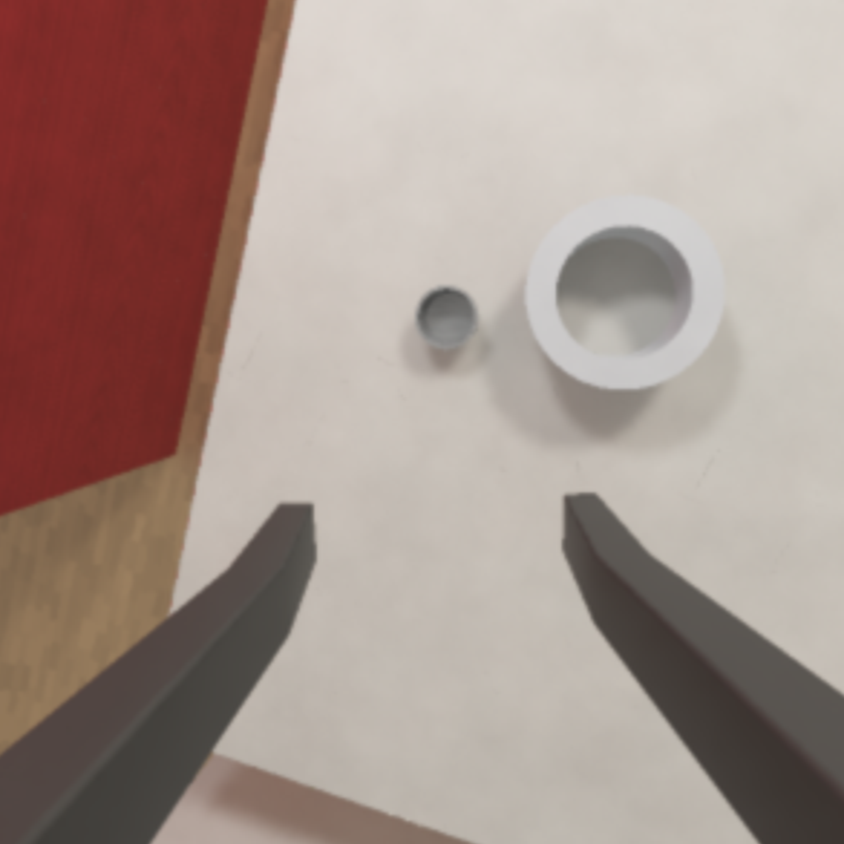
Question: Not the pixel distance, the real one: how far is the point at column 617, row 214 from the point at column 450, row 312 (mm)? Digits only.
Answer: 123

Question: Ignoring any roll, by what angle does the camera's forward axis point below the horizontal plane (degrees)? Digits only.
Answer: 77

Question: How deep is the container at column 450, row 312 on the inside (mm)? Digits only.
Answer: 20

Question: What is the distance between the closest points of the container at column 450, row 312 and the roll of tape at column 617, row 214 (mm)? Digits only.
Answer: 31

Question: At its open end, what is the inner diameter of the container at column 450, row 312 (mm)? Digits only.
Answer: 36

